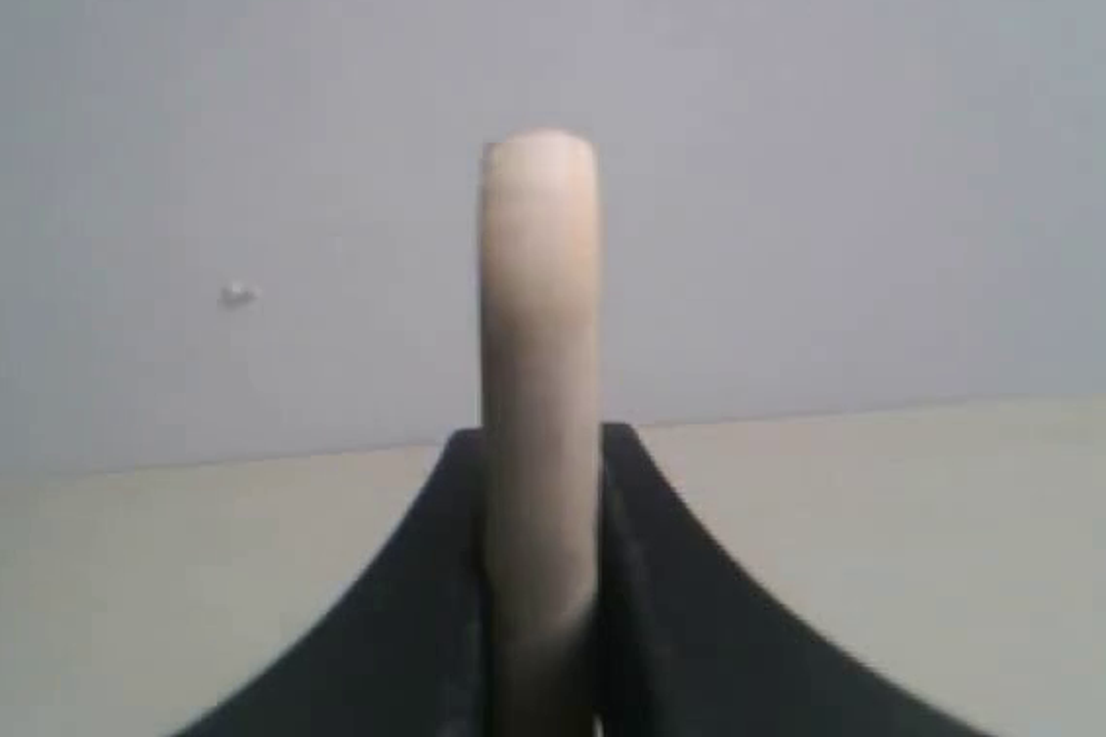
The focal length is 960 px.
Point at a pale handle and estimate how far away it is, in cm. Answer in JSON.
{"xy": [542, 386], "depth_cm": 8.1}
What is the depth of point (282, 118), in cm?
56.8
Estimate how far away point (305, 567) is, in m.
0.542
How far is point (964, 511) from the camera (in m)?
0.440
